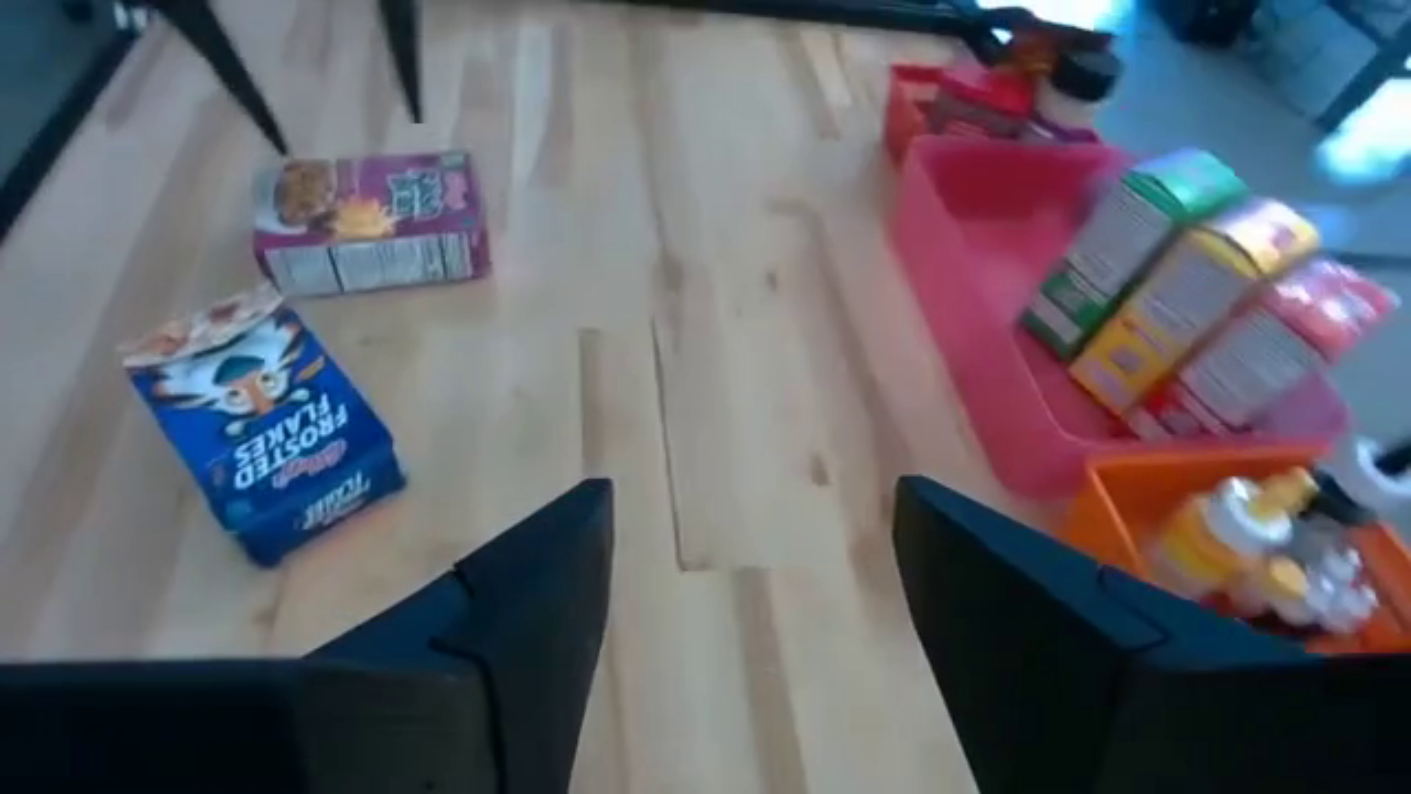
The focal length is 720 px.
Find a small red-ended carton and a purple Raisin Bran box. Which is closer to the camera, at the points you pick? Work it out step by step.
Small red-ended carton: pixel (1319, 307), depth ≈ 34.4 cm
Purple Raisin Bran box: pixel (369, 221), depth ≈ 39.5 cm
Compare the depths: 34.4 < 39.5
Closer to the camera: small red-ended carton
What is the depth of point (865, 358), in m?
0.449
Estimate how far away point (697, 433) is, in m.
0.394
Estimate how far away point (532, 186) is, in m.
0.498
